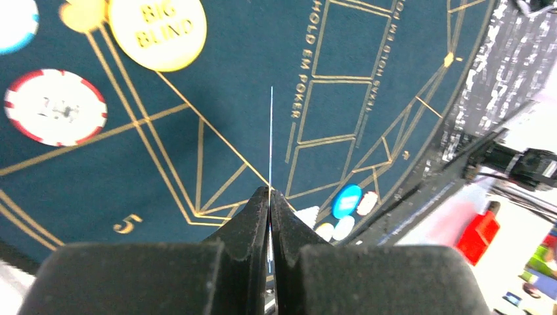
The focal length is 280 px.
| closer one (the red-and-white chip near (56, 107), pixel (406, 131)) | The red-and-white chip near (56, 107) |
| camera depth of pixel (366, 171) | 37.6 cm |
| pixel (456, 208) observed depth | 78.8 cm |
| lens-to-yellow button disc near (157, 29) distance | 15.4 cm |
